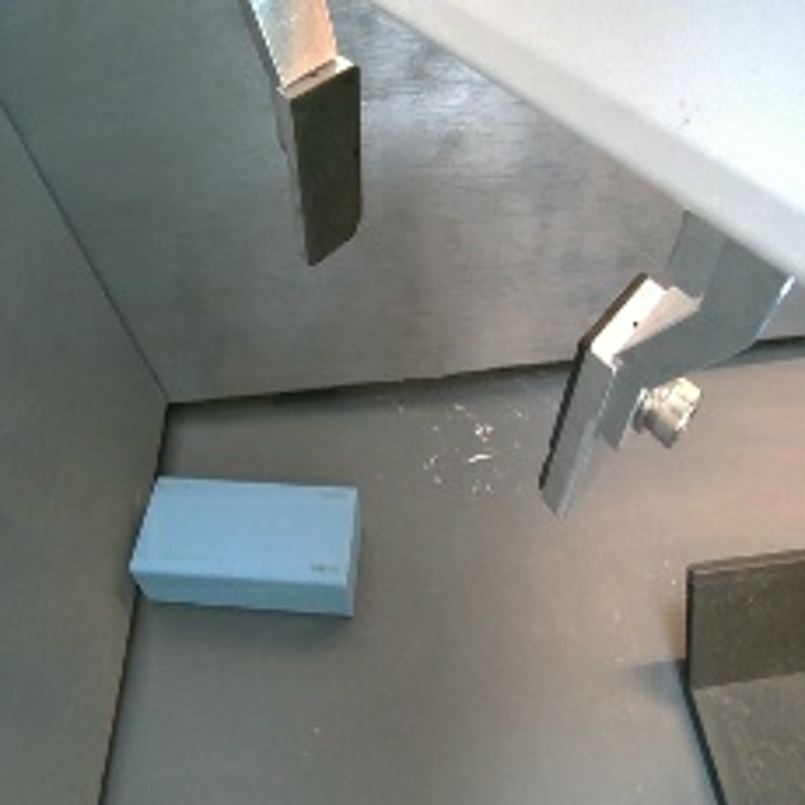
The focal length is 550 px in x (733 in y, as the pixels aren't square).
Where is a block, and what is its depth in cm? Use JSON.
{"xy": [211, 544], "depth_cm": 25.2}
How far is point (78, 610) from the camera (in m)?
0.238
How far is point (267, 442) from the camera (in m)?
0.312
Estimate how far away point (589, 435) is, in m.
0.123
